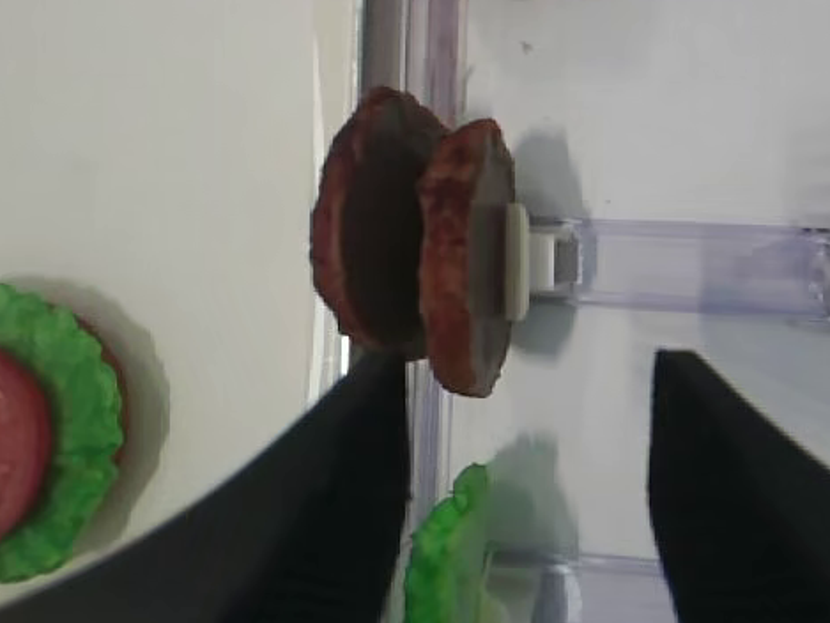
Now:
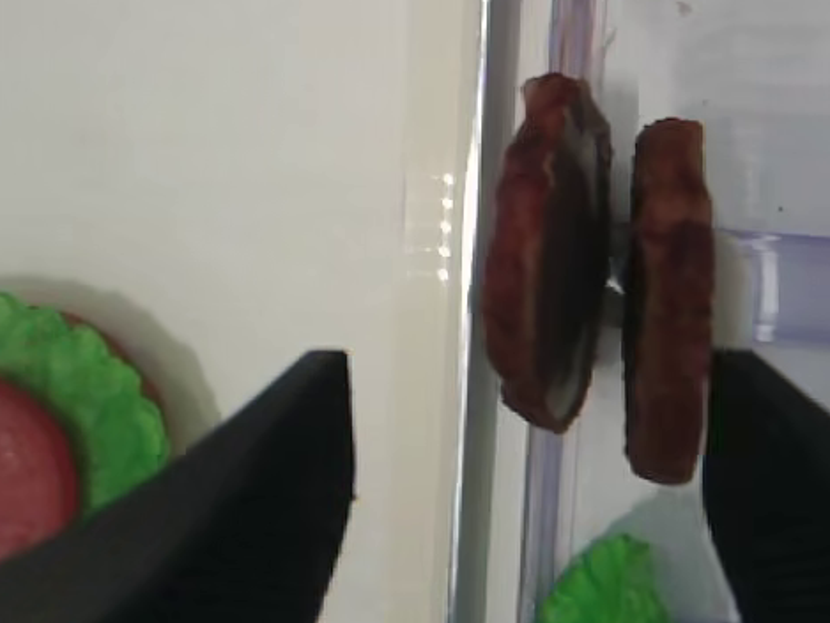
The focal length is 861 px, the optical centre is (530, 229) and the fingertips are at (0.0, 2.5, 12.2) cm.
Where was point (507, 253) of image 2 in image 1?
[323, 207]
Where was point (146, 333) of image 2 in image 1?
[113, 319]
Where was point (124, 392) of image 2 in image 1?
[88, 357]
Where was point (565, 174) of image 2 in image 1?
[388, 159]
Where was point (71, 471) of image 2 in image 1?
[46, 422]
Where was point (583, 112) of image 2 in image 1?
[405, 115]
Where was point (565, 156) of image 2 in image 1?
[391, 148]
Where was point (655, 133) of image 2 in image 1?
[461, 128]
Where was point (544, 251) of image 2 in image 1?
[345, 203]
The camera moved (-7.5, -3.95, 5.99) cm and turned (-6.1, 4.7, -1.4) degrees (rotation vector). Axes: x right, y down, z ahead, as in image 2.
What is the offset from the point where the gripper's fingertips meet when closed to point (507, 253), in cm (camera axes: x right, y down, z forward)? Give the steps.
Same point in image 1: (323, 207)
Lens distortion: small
Corrected for the turn = (323, 207) rotated by (6.1, -4.7, 1.4) degrees = (246, 107)
Disparity in x = 246 - 507 = -261 px
Pixels from centre = 246 - 530 = -284 px
Depth = (focal length · move right - pixels from centre · move ahead) / disparity = (861 · (-7.5) - (-284) · 5.99) / (-261) = (-6457.5 - (-1701.16)) / (-261) = -4756.34 / (-261) = 18.2 cm
Right of the camera = (x - centre x) · depth / focal length = (507 - 530) · 18.2 / 861 = -0.5 cm
Down from the camera = (y - centre y) · depth / focal length = (253 - 229) · 18.2 / 861 = 0.5 cm
From the fingertips = (right, down, depth) - fingertips = (-0.5, 0.5, 18.2) - (0.0, 2.5, 12.2) = (-0.5, -2.0, 6.0) cm
Is that point where the fingertips would close? no
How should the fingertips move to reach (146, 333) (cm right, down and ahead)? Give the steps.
Same point in image 1: (113, 319)
Lens distortion: small
Corrected for the turn = (113, 319) rotated by (6.1, -4.7, 1.4) degrees = (23, 217)
Disparity in x = 23 - 146 = -123 px
Pixels from centre = 23 - 530 = -507 px
Depth = (focal length · move right - pixels from centre · move ahead) / disparity = (861 · (-7.5) - (-507) · 5.99) / (-123) = (-6457.5 - (-3036.93)) / (-123) = -3420.57 / (-123) = 27.8 cm
Right of the camera = (x - centre x) · depth / focal length = (146 - 530) · 27.8 / 861 = -12.4 cm
Down from the camera = (y - centre y) · depth / focal length = (333 - 229) · 27.8 / 861 = 3.4 cm
From the fingertips = (right, down, depth) - fingertips = (-12.4, 3.4, 27.8) - (0.0, 2.5, 12.2) = (-12.4, 0.9, 15.6) cm
Is that point where the fingertips would close? no
